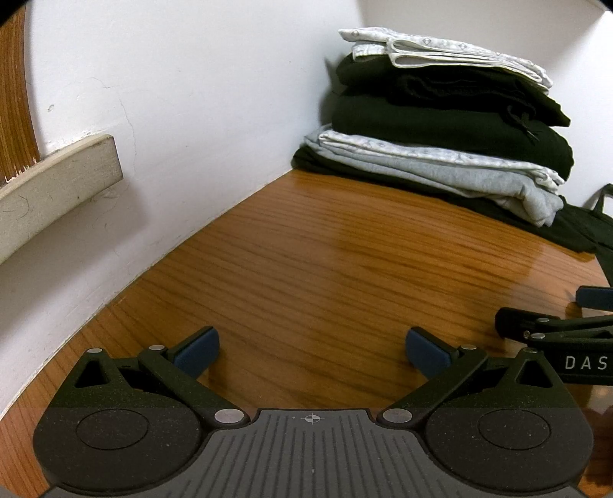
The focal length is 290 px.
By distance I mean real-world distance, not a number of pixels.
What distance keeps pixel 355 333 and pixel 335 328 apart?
1.2cm

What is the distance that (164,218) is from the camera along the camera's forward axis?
0.205 metres

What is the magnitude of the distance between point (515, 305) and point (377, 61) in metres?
0.301

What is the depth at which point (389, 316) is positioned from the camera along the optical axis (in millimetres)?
176

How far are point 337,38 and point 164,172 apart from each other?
375 mm

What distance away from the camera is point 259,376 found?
0.144 meters

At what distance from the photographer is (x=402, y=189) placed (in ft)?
1.067

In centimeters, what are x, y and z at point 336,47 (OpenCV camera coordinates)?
(3.4, -34.4, 36.9)

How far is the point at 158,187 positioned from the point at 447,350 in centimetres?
21.2

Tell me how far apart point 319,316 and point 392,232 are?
116mm

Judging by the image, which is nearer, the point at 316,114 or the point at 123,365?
the point at 123,365

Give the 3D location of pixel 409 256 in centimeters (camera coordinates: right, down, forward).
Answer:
(7.6, -0.4, 22.4)

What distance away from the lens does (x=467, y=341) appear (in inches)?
6.22

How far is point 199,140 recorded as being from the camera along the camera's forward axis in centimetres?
21.2

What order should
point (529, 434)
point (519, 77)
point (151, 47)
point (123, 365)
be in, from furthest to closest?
point (519, 77) → point (151, 47) → point (123, 365) → point (529, 434)

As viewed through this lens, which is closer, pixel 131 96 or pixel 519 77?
pixel 131 96

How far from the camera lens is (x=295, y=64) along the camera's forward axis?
29.6 centimetres

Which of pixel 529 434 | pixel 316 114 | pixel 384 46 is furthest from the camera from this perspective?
pixel 316 114

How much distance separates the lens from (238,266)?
0.698 feet

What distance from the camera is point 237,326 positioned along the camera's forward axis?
169 mm

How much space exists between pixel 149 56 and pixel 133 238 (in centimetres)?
13.3

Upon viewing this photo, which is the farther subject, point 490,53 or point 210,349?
point 490,53

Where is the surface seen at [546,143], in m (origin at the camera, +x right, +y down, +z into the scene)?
(0.268, -0.136, 0.231)
